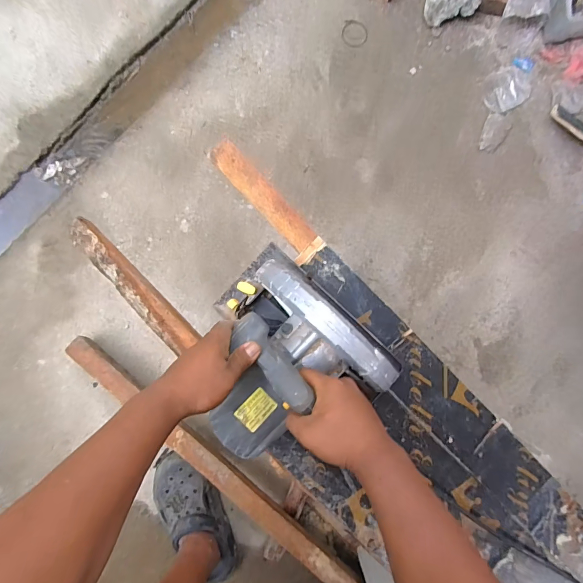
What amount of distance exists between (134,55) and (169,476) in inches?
35.06

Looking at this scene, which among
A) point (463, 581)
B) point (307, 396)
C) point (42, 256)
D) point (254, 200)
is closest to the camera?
point (463, 581)

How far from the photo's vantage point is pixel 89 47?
794 mm

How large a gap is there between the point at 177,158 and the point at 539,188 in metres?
0.823

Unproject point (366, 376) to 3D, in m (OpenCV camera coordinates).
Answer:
(0.093, 0.106, 0.448)

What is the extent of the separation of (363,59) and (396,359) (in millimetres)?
673

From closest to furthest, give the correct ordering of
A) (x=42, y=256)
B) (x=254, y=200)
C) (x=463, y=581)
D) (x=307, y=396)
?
(x=463, y=581)
(x=307, y=396)
(x=254, y=200)
(x=42, y=256)

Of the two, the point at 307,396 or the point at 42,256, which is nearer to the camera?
the point at 307,396

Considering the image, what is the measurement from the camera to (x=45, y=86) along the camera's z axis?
0.789 m

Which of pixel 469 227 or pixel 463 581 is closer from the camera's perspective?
pixel 463 581

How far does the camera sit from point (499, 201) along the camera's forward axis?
32.85 inches

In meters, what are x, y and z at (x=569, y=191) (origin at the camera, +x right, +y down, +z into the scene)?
(0.650, -0.233, 0.846)

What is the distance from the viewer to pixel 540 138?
85.0 centimetres

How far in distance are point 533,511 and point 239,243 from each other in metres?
0.730

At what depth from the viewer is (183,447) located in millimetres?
718

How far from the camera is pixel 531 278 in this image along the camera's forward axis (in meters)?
0.835

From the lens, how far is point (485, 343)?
2.735ft

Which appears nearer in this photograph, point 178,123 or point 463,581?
point 463,581

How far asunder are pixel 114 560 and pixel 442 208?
1.058 meters

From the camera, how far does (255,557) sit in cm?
80.4

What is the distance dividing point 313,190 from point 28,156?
1.972ft

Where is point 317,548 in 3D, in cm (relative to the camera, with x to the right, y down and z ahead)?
(5.3, 51.2, 71.2)

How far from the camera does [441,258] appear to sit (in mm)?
828
